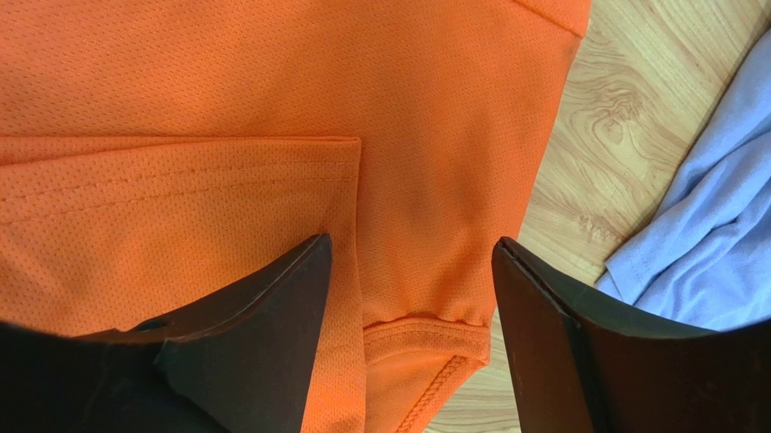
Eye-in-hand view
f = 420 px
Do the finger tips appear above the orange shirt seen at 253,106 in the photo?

No.

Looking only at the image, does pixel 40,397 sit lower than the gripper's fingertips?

Yes.

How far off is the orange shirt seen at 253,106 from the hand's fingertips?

3 inches.

